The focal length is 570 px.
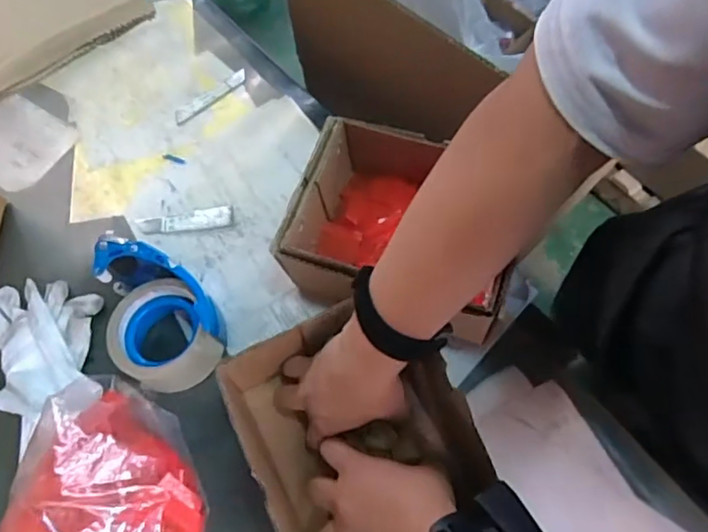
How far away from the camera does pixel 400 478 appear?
0.40m

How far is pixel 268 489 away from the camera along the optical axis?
16.15 inches

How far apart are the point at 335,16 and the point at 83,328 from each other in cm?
44.5

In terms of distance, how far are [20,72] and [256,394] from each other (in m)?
0.37

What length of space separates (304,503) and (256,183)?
1.087 feet

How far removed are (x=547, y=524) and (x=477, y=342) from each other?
163 mm

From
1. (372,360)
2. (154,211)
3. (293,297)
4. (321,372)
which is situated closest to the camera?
(372,360)

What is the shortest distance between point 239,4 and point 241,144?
1.33 m

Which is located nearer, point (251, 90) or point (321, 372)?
point (321, 372)

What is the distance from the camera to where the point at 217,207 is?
0.61m

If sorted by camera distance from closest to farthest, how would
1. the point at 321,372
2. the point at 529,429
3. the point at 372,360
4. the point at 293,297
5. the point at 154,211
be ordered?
the point at 372,360 → the point at 321,372 → the point at 529,429 → the point at 293,297 → the point at 154,211

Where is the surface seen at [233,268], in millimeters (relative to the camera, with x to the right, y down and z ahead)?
(-126, 3, 590)

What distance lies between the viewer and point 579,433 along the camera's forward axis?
488mm

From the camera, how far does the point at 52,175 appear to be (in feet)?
2.16

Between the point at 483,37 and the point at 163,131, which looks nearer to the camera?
the point at 483,37

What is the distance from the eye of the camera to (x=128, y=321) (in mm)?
519

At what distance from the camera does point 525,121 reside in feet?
0.92

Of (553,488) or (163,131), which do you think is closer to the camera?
(553,488)

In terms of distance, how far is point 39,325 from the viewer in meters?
0.54

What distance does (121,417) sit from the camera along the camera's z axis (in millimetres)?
486

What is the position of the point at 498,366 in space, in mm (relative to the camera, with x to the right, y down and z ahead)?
(133, 92, 521)

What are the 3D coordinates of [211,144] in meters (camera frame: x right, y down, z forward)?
(-0.166, -0.141, 0.660)

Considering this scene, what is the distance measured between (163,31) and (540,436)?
65.3cm
